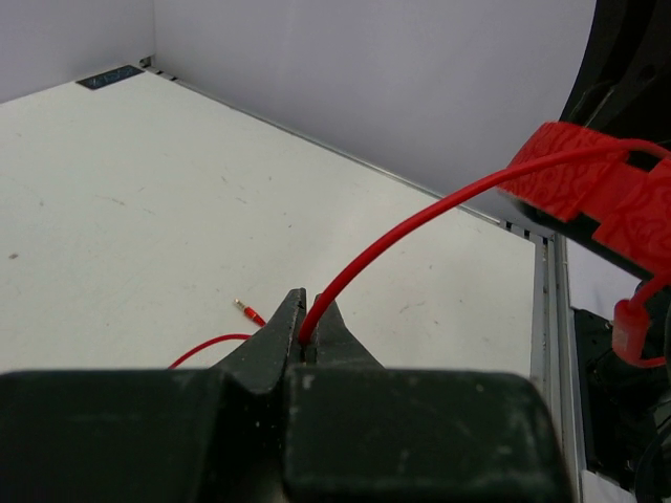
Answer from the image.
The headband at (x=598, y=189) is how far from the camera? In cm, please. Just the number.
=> 13.1
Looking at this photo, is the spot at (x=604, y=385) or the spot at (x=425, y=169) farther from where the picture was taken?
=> spot at (x=425, y=169)
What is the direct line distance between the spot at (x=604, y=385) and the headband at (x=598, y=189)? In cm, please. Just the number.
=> 37.1
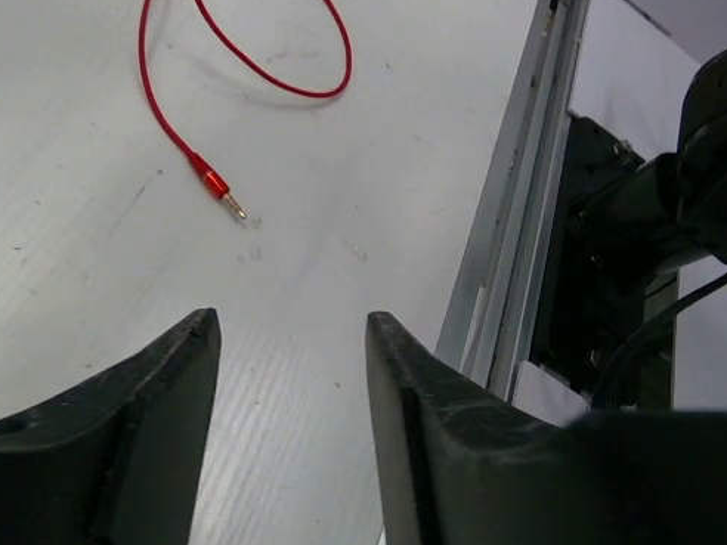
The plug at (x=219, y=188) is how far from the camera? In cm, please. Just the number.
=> 25.5
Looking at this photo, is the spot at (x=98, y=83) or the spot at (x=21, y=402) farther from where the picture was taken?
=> spot at (x=98, y=83)
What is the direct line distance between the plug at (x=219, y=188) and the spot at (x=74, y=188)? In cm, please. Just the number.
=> 6.1
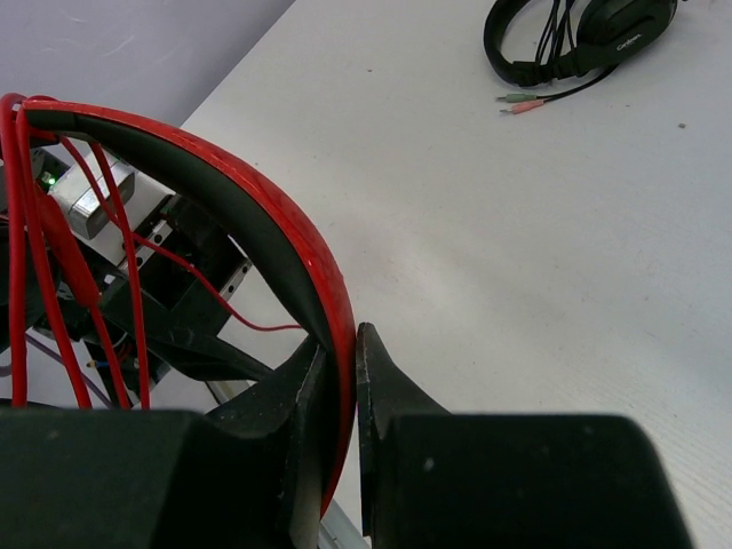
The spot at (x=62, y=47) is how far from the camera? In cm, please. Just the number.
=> 67.8
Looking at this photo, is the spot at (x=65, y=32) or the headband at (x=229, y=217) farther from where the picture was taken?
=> spot at (x=65, y=32)
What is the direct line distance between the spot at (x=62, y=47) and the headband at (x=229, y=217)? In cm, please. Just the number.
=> 78.8
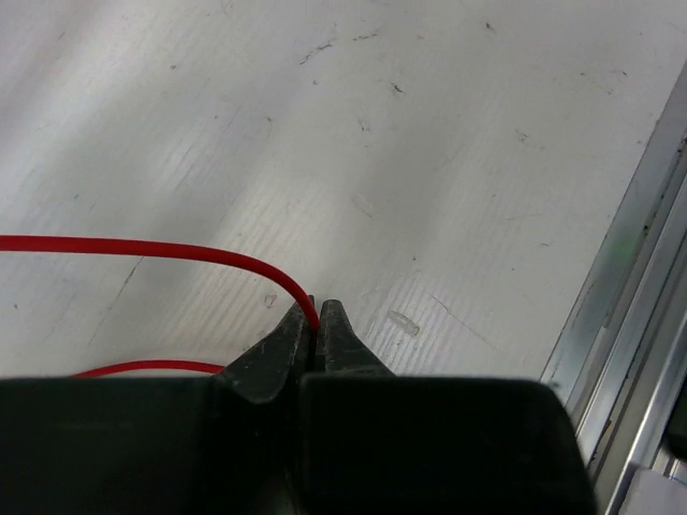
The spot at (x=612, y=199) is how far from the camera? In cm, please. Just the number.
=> 17.5
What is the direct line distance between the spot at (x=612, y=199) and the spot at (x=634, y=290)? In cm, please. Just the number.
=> 4.2
